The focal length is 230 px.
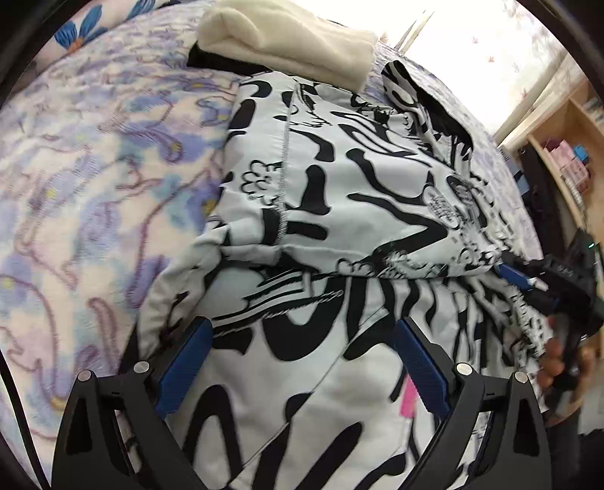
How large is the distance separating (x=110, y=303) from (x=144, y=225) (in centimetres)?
5.5

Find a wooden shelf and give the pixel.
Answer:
[566,124]

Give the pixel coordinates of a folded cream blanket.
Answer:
(287, 42)

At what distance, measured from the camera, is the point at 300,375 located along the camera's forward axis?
11.3 centimetres

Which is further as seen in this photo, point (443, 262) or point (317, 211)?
point (443, 262)

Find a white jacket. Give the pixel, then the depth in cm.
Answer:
(340,181), 15.2 cm

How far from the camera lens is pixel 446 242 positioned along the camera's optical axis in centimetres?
17.4

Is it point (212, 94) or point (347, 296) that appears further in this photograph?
point (212, 94)

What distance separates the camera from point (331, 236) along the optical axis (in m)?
0.138

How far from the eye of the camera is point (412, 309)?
16.3cm

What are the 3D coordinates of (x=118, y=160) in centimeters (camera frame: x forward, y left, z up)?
(13.1, 14.5, 7.6)

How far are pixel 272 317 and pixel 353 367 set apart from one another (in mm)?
59

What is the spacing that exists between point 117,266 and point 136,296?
0.078 feet

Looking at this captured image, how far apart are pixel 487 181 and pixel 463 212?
0.299 m

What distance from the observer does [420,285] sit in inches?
6.60

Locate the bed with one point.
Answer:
[94, 158]

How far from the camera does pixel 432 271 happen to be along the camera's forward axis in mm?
167

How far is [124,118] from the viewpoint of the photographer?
0.479 ft

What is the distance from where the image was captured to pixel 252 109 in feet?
0.565

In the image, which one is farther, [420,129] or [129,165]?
[420,129]

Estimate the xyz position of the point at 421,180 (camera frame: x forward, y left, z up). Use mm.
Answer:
(192, -115, 72)
